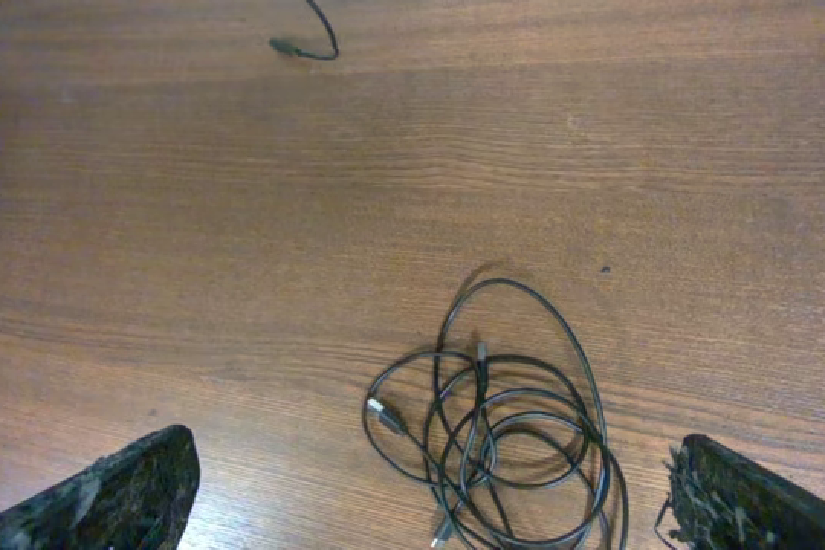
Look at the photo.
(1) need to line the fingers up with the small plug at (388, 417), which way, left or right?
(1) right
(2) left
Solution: 2
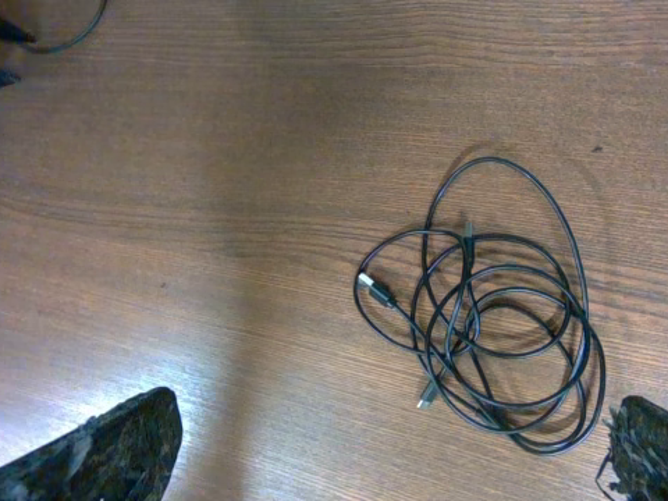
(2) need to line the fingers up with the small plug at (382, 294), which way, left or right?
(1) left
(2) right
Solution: 1
